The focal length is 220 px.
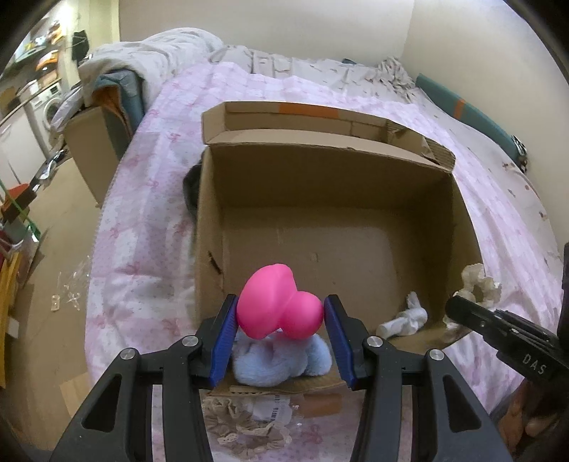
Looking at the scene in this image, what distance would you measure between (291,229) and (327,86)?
0.789 meters

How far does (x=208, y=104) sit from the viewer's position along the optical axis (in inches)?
16.38

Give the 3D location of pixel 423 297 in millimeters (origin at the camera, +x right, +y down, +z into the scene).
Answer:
(190, 74, 243)

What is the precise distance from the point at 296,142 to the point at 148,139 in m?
0.303

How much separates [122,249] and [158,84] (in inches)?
15.00

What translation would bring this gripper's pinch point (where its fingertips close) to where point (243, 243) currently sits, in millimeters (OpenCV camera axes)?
(-42, -33, 111)

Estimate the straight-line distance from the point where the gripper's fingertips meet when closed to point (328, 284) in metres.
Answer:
0.118

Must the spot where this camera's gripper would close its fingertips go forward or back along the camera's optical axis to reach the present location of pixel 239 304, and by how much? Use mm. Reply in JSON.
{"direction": "back", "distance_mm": 22}

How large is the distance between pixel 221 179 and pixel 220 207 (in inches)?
1.57

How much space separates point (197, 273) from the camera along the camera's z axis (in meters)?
0.123

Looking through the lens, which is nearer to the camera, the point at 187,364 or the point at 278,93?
the point at 187,364

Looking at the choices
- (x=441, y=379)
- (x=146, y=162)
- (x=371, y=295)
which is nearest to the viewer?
(x=441, y=379)

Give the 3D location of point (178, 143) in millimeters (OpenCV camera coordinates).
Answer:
(-188, -179, 339)

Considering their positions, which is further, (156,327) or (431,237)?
(431,237)

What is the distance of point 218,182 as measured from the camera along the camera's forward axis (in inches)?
7.83

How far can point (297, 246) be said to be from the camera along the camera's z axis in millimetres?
249

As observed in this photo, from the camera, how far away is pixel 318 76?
29.89 inches

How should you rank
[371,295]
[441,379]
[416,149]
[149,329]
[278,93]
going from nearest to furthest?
[441,379], [149,329], [371,295], [416,149], [278,93]

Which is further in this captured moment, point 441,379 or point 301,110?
point 301,110

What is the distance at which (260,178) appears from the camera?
20.7cm

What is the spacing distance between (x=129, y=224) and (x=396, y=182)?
13.60 inches

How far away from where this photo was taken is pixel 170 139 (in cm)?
33.1

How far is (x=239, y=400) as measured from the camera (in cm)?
15.0

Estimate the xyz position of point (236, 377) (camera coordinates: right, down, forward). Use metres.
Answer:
(-0.027, 0.081, 0.111)

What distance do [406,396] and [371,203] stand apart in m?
0.245

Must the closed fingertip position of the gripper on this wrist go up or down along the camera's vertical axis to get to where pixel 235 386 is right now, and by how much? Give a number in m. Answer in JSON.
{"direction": "down", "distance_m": 0.052}

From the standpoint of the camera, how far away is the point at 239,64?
628 mm
